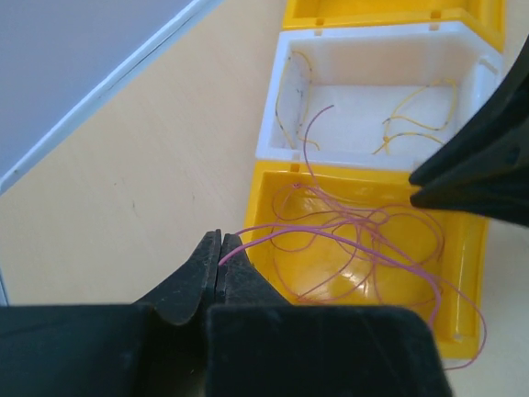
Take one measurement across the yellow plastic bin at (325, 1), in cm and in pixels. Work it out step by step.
Real size ≈ 17.9 cm
Edge pixels: (288, 2), (504, 12)
Size in the image = √((504 − 288)² + (12 − 2)²) = 216 px
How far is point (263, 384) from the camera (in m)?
0.030
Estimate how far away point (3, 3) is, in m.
0.361
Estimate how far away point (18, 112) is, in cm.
47.0
